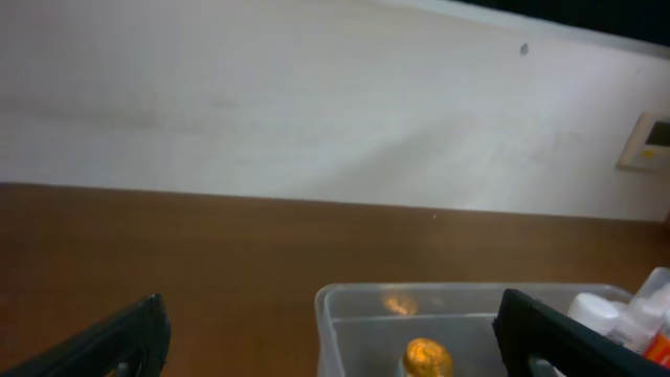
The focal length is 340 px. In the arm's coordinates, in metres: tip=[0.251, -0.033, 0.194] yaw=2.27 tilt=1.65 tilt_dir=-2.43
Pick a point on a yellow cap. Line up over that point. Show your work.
Yellow cap: at (428, 359)
Where the gripper would land: below the picture
Gap right in the picture ≈ 0.101 m
Gap up in the picture ≈ 0.128 m
Picture right, in the arm's axes = (cos(yaw), sin(yaw)) = (cos(2.27), sin(2.27)) = (-0.644, 0.765)
Picture up, in the arm's axes = (-sin(yaw), cos(yaw)) = (-0.765, -0.644)
Move = gap right × picture right + gap up × picture up = 0.101 × (-0.644, 0.765) + 0.128 × (-0.765, -0.644) = (-0.163, -0.005) m
Goal = tip + move = (0.251, -0.033) + (-0.163, -0.005) = (0.088, -0.038) m
Distance to move = √((-0.163)² + (-0.005)²) = 0.163 m
Lined up before moving (within 0.02 m)? 0.163 ≥ 0.02, so no
